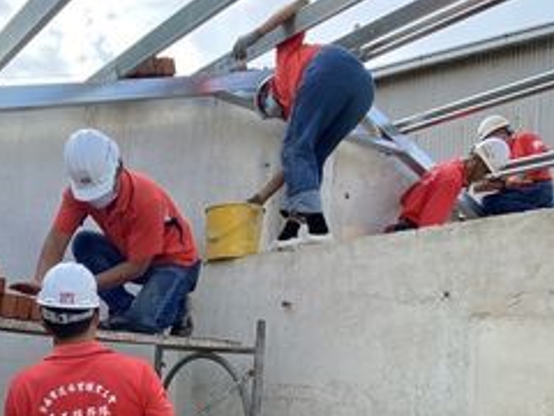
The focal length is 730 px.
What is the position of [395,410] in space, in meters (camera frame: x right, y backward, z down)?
(0.47, -3.00, 0.82)

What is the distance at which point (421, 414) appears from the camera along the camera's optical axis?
2915 millimetres

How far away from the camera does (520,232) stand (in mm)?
2798

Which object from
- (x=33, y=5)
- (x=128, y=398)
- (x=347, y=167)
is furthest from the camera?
(x=347, y=167)

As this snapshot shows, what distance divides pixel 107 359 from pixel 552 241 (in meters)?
1.55

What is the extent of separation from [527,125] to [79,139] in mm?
4991

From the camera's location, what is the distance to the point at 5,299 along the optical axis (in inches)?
105

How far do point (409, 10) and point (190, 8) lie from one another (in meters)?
1.06

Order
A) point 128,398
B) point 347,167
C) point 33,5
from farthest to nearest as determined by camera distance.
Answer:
point 347,167 > point 33,5 > point 128,398

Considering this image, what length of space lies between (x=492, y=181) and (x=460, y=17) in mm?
1363

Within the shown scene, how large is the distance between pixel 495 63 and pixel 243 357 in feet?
14.2

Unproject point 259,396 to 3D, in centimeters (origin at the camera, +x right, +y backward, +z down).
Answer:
(-8, -328, 85)

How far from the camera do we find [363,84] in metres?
3.94

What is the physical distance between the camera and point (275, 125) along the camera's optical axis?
4884mm

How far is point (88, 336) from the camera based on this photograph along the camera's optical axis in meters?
2.50

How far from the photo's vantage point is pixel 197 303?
13.9ft

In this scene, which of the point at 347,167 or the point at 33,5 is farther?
the point at 347,167

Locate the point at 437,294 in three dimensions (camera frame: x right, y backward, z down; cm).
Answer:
(60, -299, 35)

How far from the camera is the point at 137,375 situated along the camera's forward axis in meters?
2.42

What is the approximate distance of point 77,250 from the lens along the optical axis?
375 cm

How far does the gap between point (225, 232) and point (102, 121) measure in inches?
37.6

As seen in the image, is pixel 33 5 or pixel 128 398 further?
pixel 33 5
